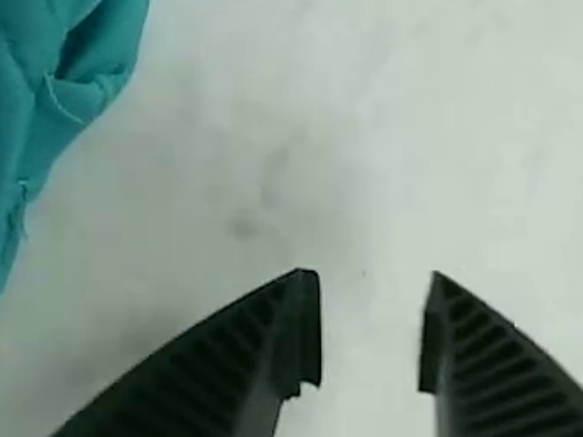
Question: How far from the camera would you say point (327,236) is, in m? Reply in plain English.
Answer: The camera sees point (327,236) at a depth of 0.152 metres.

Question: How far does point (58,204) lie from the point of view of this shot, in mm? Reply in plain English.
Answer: Point (58,204) lies at roughly 151 millimetres from the camera.

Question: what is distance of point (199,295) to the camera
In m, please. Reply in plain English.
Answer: Along the camera's viewing axis, point (199,295) is 0.151 metres out.

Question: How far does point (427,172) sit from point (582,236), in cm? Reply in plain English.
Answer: Point (427,172) lies at a distance from point (582,236) of about 3.3 centimetres.

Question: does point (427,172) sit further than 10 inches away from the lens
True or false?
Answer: False.

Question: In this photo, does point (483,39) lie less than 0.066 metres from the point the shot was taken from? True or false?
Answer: False.

